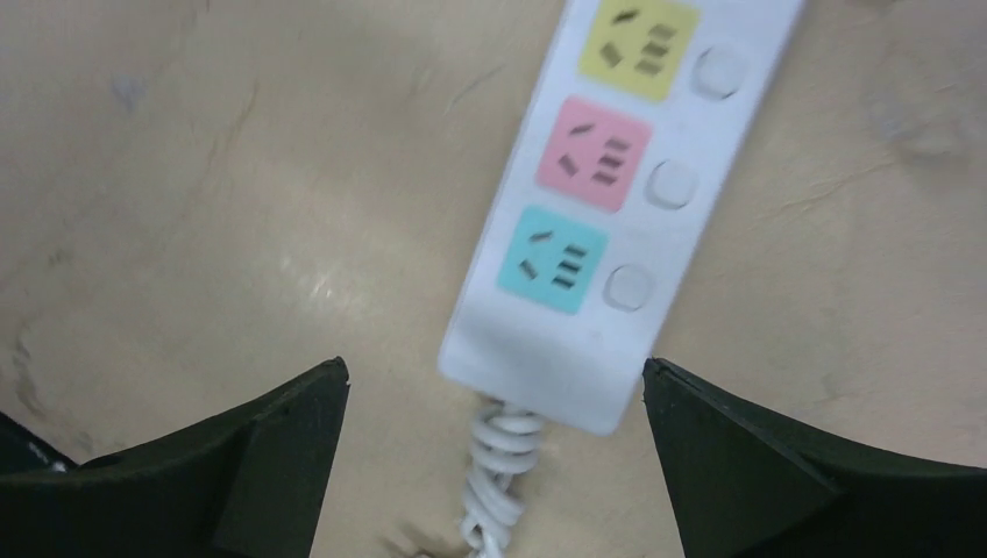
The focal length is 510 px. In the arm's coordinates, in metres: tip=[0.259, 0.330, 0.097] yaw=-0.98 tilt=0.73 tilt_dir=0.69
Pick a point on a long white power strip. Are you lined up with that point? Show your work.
Long white power strip: pixel (659, 64)
Where the gripper would land if lowered straight down: (509, 340)
Offset right in the picture ≈ 0.054 m
Offset up in the picture ≈ 0.102 m
Picture right, in the arm's axes = (cos(yaw), sin(yaw)) = (cos(-0.98), sin(-0.98)) = (0.557, -0.830)
Picture up, in the arm's axes = (-sin(yaw), cos(yaw)) = (0.830, 0.557)
Move = offset right × picture right + offset up × picture up = 0.054 × (0.557, -0.830) + 0.102 × (0.830, 0.557) = (0.115, 0.012) m
Goal = tip + move = (0.259, 0.330) + (0.115, 0.012) = (0.374, 0.342) m
Length of the move = √(0.115² + 0.012²) = 0.116 m
Lined up (within 0.02 m)? 0.116 ≥ 0.02, so no
